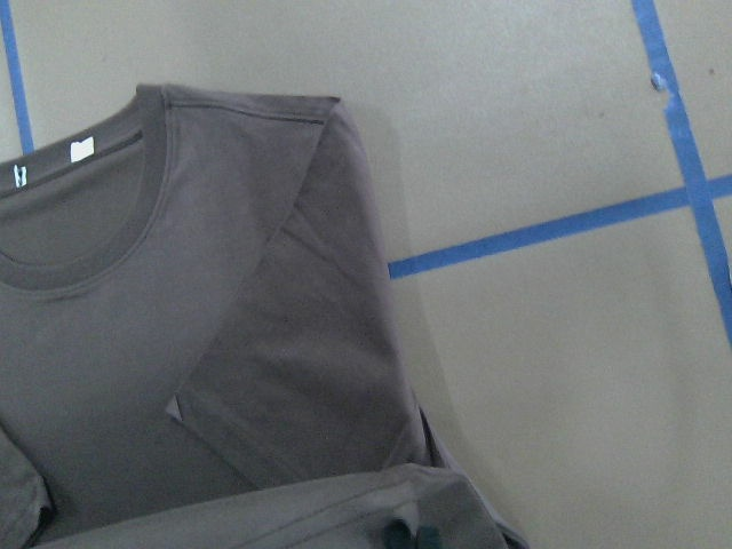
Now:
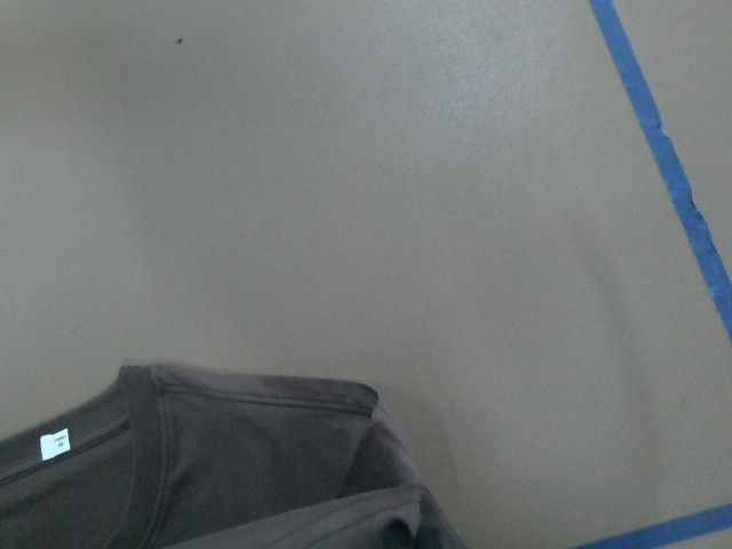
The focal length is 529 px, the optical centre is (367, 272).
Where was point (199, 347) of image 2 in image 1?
[202, 70]
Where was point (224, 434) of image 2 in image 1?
[216, 141]
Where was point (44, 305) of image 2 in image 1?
[80, 38]
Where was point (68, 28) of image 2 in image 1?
out of view
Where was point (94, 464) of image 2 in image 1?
[111, 167]
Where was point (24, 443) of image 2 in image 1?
[58, 149]
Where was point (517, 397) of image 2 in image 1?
[462, 111]
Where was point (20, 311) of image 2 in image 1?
[61, 43]
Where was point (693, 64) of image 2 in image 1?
out of view
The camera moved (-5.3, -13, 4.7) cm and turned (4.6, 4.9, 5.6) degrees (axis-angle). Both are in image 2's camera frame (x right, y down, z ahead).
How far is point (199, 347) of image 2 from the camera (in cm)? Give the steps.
In image 1: (202, 70)
Lens distortion: small
With the camera's turn undone = (202, 70) rotated by (-4.6, -4.9, -5.6) degrees = (139, 131)
Disparity in y = 131 - 347 = -216 px
Pixels from centre = 131 - 272 = -141 px
Depth = (focal length * move down - pixels from centre * move ahead) / disparity = (529 * (-13) - (-141) * 4.7) / (-216) = (-6877 - (-662.7)) / (-216) = -6214.3 / (-216) = 28.8 cm
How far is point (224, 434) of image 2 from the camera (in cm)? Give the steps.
In image 1: (216, 141)
Lens distortion: small
With the camera's turn undone = (216, 141) rotated by (-4.6, -4.9, -5.6) degrees = (158, 200)
Disparity in y = 200 - 434 = -234 px
Pixels from centre = 200 - 272 = -72 px
Depth = (focal length * move down - pixels from centre * move ahead) / disparity = (529 * (-13) - (-72) * 4.7) / (-234) = (-6877 - (-338.4)) / (-234) = -6538.6 / (-234) = 27.9 cm
